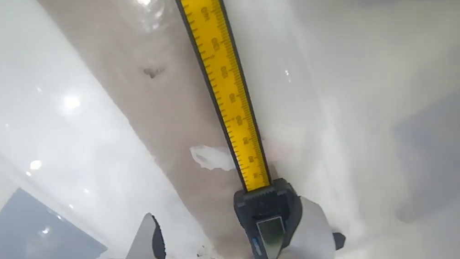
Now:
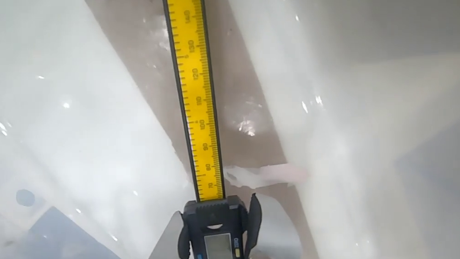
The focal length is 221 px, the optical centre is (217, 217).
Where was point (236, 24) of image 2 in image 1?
out of view
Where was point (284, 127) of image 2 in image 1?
[261, 90]
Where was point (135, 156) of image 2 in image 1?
[91, 127]
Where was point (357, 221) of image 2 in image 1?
[343, 200]
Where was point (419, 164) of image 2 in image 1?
[417, 137]
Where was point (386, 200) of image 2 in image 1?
[377, 177]
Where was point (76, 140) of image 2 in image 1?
[23, 110]
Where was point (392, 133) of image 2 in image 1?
[389, 99]
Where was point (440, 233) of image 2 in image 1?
[432, 213]
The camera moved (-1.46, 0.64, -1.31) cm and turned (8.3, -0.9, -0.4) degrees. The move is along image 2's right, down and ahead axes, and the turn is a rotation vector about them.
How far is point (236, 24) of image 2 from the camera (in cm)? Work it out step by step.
Same point in image 1: out of view, so can't triangulate
Depth ~ 9.6 cm
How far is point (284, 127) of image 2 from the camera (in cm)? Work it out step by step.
Same point in image 1: (261, 90)
Lens distortion: small
With the camera's turn undone = (261, 90) rotated by (-8.3, 0.9, 0.4) degrees = (262, 130)
Disparity in x = 262 - 284 = -22 px
Pixels from centre = 262 - 217 = 45 px
Depth = (focal length * move right - pixels from centre * move ahead) / disparity = (221 * (-1.46) - 45 * (-1.31)) / (-22) = (-322.66 - (-58.95)) / (-22) = -263.71 / (-22) = 12.0 cm
